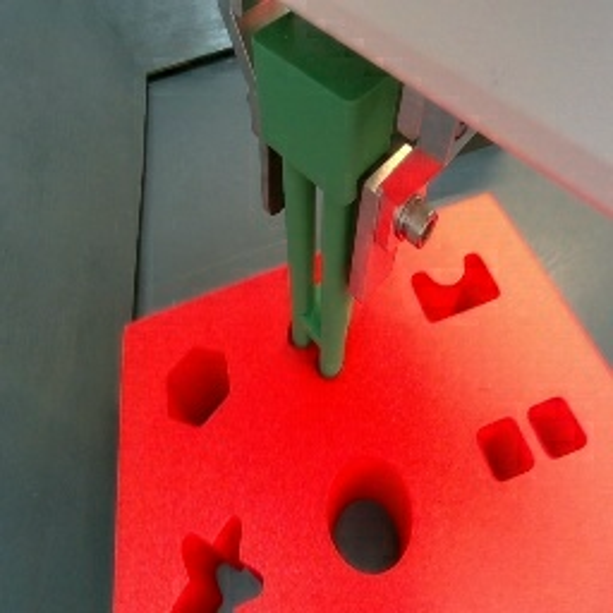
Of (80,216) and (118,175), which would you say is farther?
(118,175)

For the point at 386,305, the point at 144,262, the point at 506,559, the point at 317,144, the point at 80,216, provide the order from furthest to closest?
the point at 144,262 → the point at 80,216 → the point at 386,305 → the point at 506,559 → the point at 317,144

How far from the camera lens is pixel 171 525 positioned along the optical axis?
161 millimetres

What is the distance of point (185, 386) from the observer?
20.7cm

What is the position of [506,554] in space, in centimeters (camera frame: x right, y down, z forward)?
(7.9, 7.0, 14.2)

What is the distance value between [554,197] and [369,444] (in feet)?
0.773

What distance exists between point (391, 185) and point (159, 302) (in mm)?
226

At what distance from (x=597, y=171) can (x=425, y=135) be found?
0.048m

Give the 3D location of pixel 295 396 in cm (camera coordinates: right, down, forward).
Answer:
(-0.2, 3.2, 18.3)

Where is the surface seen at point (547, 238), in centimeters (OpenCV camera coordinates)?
(18.2, -3.9, 27.3)

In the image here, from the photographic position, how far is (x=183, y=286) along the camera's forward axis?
0.291 meters

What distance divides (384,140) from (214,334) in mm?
129

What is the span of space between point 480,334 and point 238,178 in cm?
23.7

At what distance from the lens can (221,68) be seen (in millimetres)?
442

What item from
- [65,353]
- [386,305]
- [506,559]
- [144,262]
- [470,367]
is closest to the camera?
[506,559]

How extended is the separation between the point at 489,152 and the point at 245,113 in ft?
0.780

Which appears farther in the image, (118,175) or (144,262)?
(118,175)

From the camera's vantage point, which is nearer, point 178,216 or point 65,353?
point 65,353

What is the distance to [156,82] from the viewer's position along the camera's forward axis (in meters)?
0.447

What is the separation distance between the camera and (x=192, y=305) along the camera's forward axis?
216 millimetres

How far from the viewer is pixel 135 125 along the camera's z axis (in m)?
0.379

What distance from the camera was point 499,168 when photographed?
31.2 centimetres

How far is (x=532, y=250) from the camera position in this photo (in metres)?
0.269
